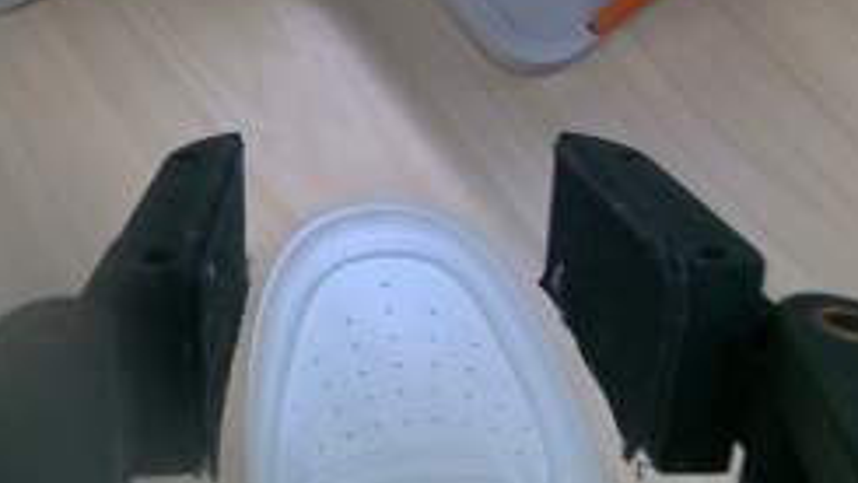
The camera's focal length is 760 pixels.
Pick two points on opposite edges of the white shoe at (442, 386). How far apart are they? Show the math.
True span ≈ 9.0 cm
Edges: (250, 386), (565, 386)
Span in the image = 565 - 250 = 315 px
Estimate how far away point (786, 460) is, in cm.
6.6
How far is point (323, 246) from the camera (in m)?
0.225
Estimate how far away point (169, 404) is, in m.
0.077
